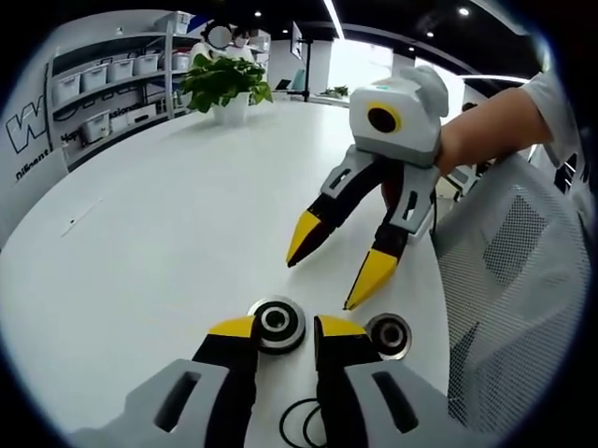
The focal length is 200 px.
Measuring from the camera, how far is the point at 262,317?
0.406ft

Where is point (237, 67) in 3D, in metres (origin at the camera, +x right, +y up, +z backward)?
(-0.210, 0.579, -0.520)

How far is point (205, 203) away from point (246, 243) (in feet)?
0.338

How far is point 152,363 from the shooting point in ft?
0.313

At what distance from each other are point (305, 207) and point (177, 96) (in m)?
2.587

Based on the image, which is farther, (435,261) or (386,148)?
(435,261)

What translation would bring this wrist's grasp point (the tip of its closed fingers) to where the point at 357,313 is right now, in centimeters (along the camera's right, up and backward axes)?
(4.9, -1.5, -3.6)

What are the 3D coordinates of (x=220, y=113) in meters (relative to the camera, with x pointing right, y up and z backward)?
(-0.281, 0.428, -0.617)

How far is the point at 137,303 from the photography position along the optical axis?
131 mm

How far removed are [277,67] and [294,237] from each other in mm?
5375

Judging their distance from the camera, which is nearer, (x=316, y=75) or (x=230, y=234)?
(x=230, y=234)

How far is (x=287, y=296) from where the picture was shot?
161mm

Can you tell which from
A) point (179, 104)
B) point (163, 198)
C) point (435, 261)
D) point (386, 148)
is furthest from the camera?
point (179, 104)

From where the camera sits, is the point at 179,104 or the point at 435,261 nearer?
the point at 435,261

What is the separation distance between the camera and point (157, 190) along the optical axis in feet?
0.904

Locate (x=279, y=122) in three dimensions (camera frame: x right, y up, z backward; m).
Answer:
(-0.060, 0.399, -0.679)

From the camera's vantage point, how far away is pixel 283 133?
0.543 meters

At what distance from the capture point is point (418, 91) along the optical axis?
0.096m

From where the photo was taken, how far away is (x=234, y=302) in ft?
0.496

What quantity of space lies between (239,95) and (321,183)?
55.6 cm

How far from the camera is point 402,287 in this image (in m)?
0.172

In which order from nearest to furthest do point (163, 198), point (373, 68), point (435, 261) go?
point (435, 261), point (163, 198), point (373, 68)

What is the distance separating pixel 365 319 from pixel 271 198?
0.639 feet

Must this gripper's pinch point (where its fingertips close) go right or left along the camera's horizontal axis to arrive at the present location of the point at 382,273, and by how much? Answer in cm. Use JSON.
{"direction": "right", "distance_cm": 5.4}

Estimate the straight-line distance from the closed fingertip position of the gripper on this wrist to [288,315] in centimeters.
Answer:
1.5

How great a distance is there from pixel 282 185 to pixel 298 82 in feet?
6.172

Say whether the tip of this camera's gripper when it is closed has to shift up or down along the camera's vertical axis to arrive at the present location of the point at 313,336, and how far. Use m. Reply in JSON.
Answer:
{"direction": "down", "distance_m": 0.025}
